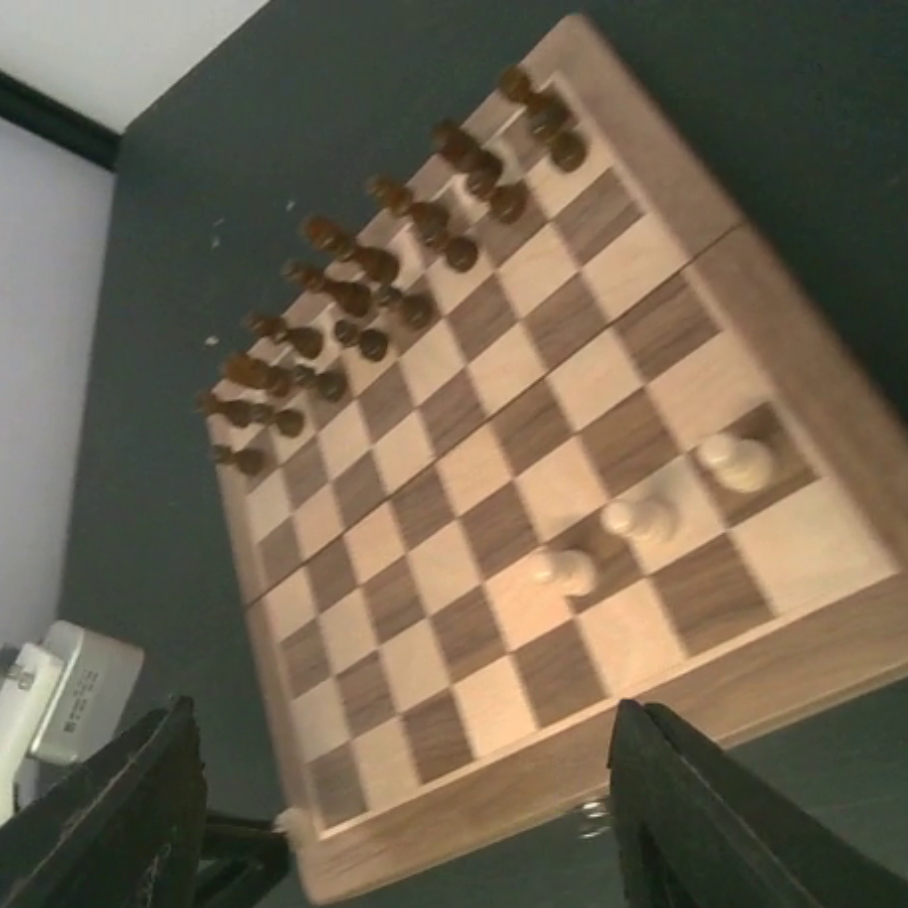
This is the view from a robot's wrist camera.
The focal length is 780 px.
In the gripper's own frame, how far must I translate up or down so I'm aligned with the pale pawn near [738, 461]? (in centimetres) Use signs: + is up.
-2.3
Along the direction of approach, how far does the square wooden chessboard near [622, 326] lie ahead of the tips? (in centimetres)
20.7
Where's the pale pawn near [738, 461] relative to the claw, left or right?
right
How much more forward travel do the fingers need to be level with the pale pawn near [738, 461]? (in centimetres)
13.8
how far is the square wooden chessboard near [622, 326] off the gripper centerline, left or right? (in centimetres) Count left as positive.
-8.0
